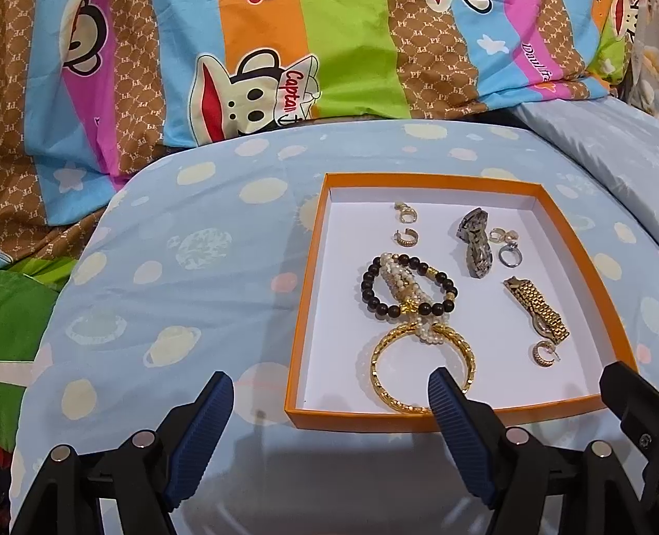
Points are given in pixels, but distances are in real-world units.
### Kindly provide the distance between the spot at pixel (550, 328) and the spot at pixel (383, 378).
About 12.0 centimetres, straight-line.

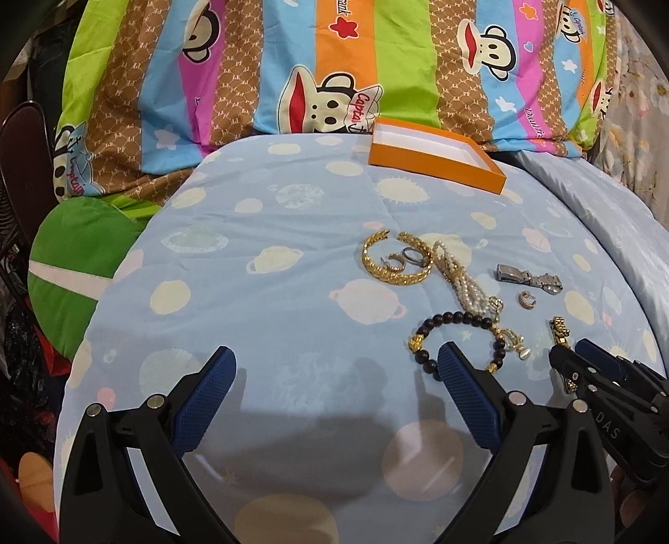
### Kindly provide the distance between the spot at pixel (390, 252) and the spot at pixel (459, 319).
About 7.9 centimetres, straight-line.

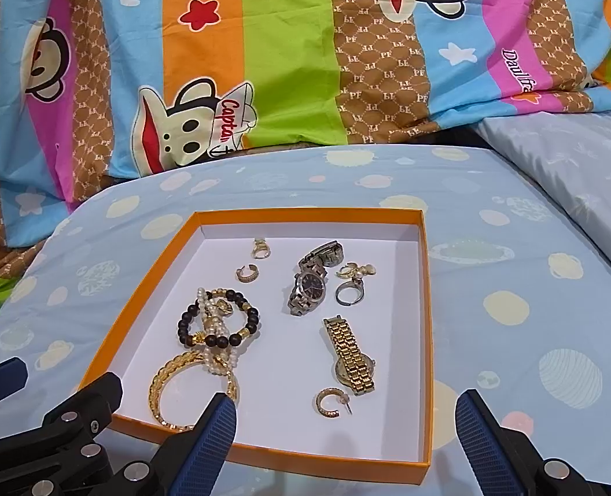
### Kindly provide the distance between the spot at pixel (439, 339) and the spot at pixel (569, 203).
About 23.6 centimetres, straight-line.

